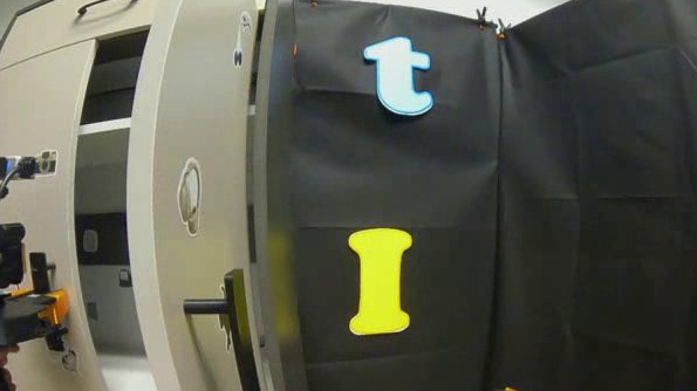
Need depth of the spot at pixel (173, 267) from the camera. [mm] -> 198
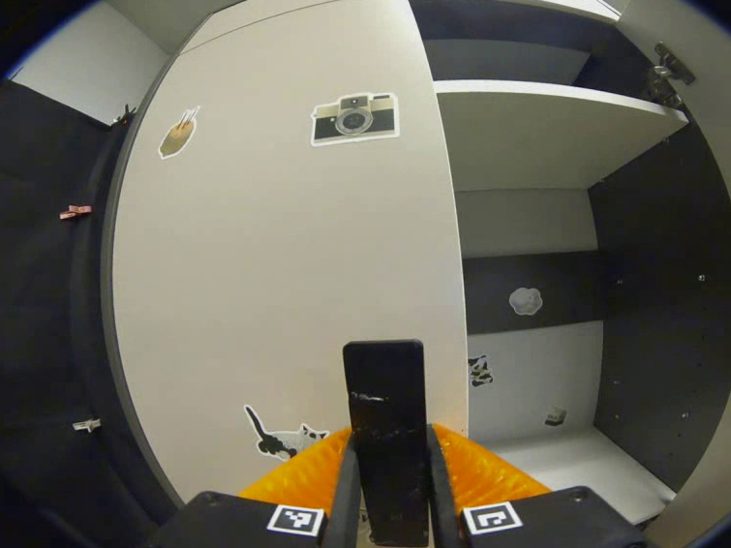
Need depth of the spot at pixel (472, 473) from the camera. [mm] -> 84
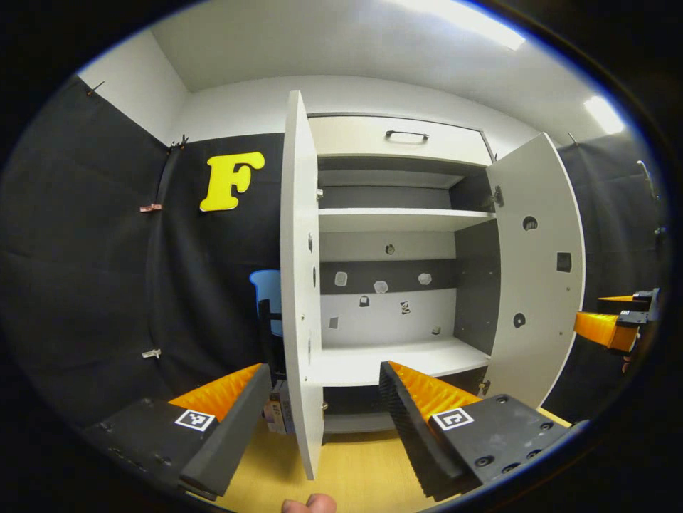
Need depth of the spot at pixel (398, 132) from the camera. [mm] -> 510
